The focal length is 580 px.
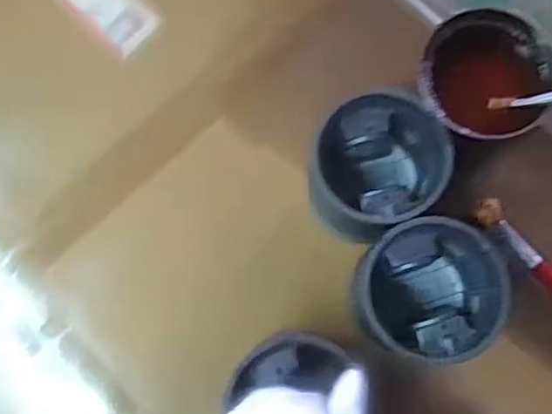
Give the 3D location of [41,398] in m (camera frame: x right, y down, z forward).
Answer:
(-0.187, 0.153, 0.465)

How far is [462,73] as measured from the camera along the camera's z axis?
475 millimetres

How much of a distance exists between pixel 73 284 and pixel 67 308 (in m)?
0.020

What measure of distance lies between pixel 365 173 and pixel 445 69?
0.111 m

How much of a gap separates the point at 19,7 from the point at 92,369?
0.343m

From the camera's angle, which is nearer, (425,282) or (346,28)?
(425,282)

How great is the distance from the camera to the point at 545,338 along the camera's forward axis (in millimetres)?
476

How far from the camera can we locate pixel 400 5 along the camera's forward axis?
19.75 inches

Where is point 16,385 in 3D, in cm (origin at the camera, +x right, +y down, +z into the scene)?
(-20.8, 14.3, 46.7)

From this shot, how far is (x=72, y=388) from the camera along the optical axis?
467 mm

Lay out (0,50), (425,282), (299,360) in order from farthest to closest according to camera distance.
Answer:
(0,50) → (425,282) → (299,360)

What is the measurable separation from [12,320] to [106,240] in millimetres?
99

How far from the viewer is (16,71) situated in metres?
0.548

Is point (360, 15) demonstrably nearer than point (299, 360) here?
No

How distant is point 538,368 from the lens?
0.487 metres

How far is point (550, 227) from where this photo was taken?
526 mm

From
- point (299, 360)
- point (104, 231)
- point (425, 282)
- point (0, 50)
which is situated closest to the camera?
point (299, 360)

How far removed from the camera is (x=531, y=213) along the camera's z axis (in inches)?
21.01

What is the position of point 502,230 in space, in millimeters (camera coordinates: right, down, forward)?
(178, 18, 459)

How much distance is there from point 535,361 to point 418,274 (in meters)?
0.141

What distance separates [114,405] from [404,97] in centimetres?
32.5
